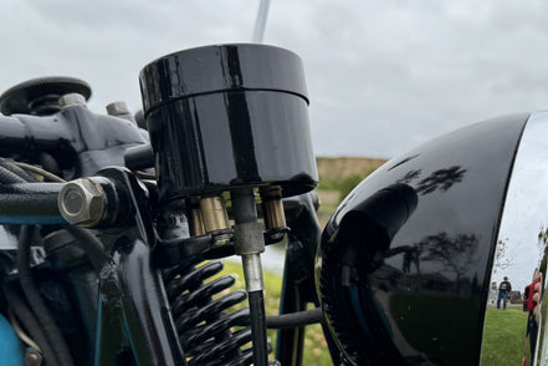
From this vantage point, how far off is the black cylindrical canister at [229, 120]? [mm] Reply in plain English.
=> Looking through the camera, the black cylindrical canister at [229, 120] is about 507mm away.
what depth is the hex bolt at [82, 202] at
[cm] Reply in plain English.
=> From the lens, the hex bolt at [82, 202] is about 53.4cm away.
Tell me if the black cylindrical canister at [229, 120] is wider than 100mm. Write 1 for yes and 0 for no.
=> 0
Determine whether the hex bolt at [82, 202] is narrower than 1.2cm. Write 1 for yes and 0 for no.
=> 0
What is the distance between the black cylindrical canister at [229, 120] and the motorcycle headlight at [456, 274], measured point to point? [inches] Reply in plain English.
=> The Euclidean distance from the black cylindrical canister at [229, 120] to the motorcycle headlight at [456, 274] measures 5.3in.
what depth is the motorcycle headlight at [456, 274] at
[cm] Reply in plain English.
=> The distance from the camera to the motorcycle headlight at [456, 274] is 49.6cm.
